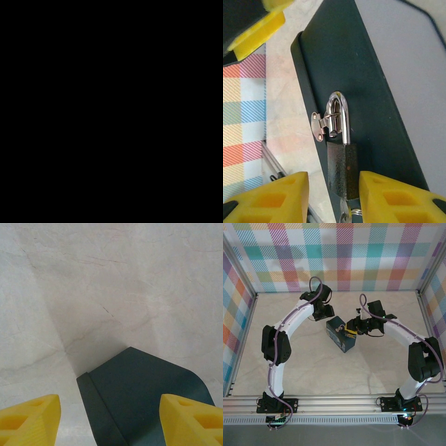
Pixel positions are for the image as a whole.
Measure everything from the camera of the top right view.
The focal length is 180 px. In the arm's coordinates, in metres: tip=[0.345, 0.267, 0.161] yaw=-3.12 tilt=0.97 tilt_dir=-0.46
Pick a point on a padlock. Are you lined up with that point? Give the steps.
Padlock: at (342, 167)
Where the gripper would land if lowered vertically: (340, 178)
Error right in the image ≈ 0.001 m
Error up in the image ≈ 0.006 m
Image right, in the arm's axes = (cos(yaw), sin(yaw)) = (cos(-3.12), sin(-3.12)) = (-1.000, -0.022)
Image up, in the arm's axes = (-sin(yaw), cos(yaw)) = (0.022, -1.000)
Move = error right * image right + error up * image up = 0.001 * (-1.000, -0.022) + 0.006 * (0.022, -1.000) = (-0.001, -0.006) m
Goal = tip + move = (0.345, 0.267) + (-0.001, -0.006) = (0.344, 0.261) m
Distance to move = sqrt((-0.001)^2 + (-0.006)^2) = 0.006 m
Lined up (within 0.02 m)? 0.006 < 0.02, so yes
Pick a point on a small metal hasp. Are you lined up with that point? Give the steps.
Small metal hasp: at (320, 125)
Where the gripper would land if lowered vertically: (340, 178)
Error right in the image ≈ -0.037 m
Error up in the image ≈ 0.023 m
Image right, in the arm's axes = (cos(yaw), sin(yaw)) = (cos(-3.12), sin(-3.12)) = (-1.000, -0.022)
Image up, in the arm's axes = (-sin(yaw), cos(yaw)) = (0.022, -1.000)
Move = error right * image right + error up * image up = -0.037 * (-1.000, -0.022) + 0.023 * (0.022, -1.000) = (0.038, -0.022) m
Goal = tip + move = (0.345, 0.267) + (0.038, -0.022) = (0.383, 0.245) m
Distance to move = sqrt(0.038^2 + (-0.022)^2) = 0.044 m
Lined up (within 0.02 m)? 0.044 >= 0.02, so no
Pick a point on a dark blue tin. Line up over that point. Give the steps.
Dark blue tin: at (369, 70)
Where the gripper would land if lowered vertically: (340, 178)
Error right in the image ≈ 0.006 m
Error up in the image ≈ 0.057 m
Image right, in the arm's axes = (cos(yaw), sin(yaw)) = (cos(-3.12), sin(-3.12)) = (-1.000, -0.022)
Image up, in the arm's axes = (-sin(yaw), cos(yaw)) = (0.022, -1.000)
Move = error right * image right + error up * image up = 0.006 * (-1.000, -0.022) + 0.057 * (0.022, -1.000) = (-0.005, -0.057) m
Goal = tip + move = (0.345, 0.267) + (-0.005, -0.057) = (0.340, 0.210) m
Distance to move = sqrt((-0.005)^2 + (-0.057)^2) = 0.057 m
Already lined up (within 0.02 m)? 0.057 >= 0.02, so no
